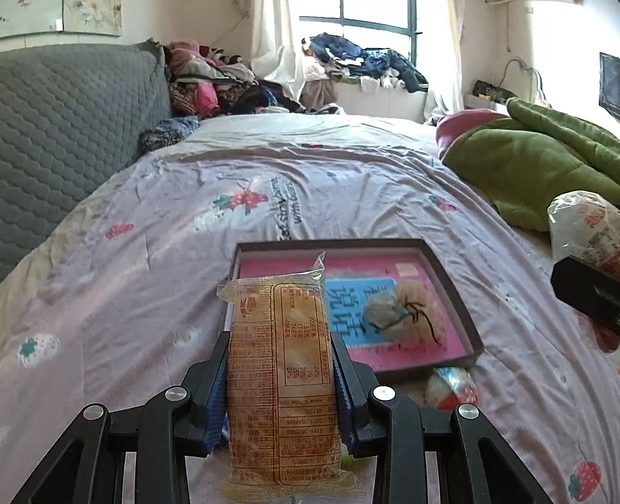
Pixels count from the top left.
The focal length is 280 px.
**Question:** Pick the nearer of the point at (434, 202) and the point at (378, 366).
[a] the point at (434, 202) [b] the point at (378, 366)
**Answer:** b

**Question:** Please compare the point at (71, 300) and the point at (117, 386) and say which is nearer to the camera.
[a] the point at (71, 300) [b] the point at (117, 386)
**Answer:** b

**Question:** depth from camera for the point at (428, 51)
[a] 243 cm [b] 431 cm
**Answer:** a

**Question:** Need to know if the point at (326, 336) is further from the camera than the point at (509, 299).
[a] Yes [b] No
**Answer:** b

